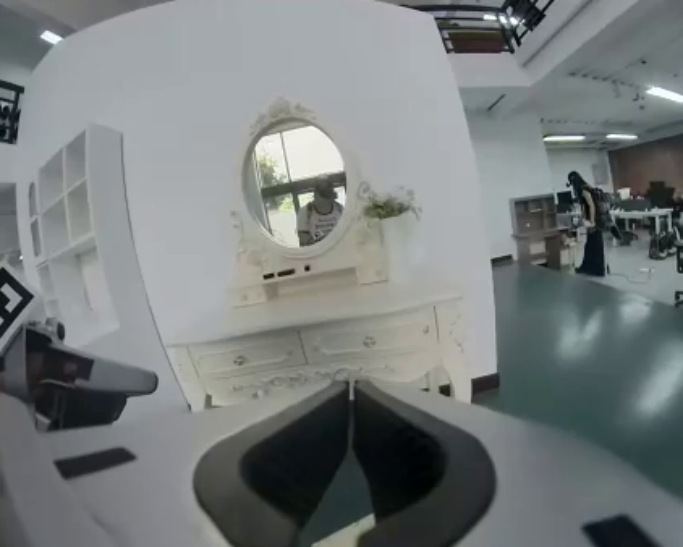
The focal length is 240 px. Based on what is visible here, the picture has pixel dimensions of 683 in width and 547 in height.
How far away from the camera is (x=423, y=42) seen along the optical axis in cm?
85.2

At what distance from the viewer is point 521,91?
2.070 meters

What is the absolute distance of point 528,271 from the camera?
2.930m

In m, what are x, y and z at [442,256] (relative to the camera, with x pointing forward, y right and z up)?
(1.002, 0.436, 0.070)

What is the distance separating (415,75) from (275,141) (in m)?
0.705

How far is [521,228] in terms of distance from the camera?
129.12 inches

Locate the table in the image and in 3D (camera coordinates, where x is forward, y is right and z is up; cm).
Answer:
(314, 350), at (71.5, -8.0, -23.0)

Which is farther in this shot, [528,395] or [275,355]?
[528,395]

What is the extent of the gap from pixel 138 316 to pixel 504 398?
2052mm

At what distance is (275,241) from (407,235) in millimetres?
557

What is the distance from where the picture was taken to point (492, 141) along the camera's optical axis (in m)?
3.161

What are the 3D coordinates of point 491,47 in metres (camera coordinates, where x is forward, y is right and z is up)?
(2.007, 1.846, 2.779)

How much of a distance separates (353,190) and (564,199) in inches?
183.29

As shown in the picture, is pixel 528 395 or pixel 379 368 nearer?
pixel 379 368

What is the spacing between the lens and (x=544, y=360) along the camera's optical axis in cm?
122.7

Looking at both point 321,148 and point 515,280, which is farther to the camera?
point 515,280

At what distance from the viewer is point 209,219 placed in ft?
3.445

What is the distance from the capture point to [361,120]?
92.3 cm
